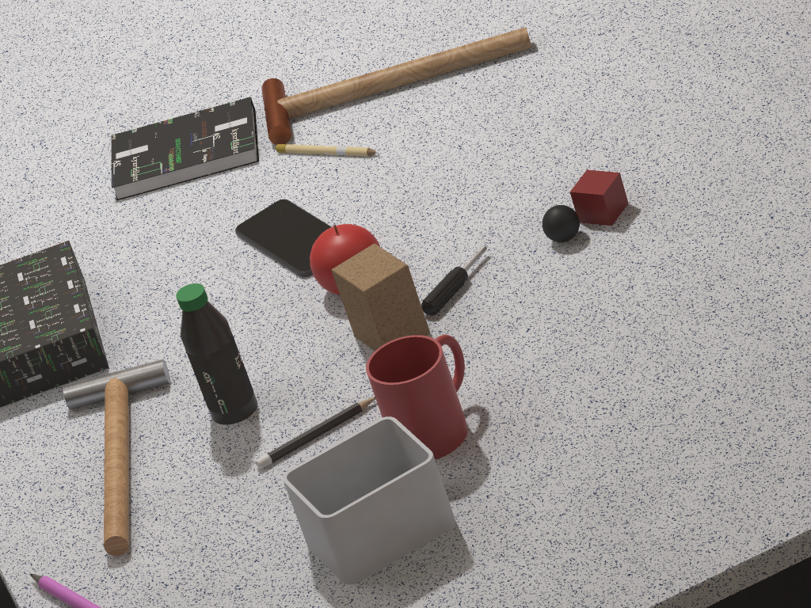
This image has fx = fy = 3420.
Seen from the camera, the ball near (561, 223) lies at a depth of 12ft.
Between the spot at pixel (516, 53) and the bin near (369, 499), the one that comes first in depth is the bin near (369, 499).
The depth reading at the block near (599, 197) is 12ft.
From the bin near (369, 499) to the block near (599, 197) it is 2ft.
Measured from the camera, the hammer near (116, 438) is 12ft away.
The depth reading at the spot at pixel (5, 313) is 12ft.
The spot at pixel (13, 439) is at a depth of 12ft.
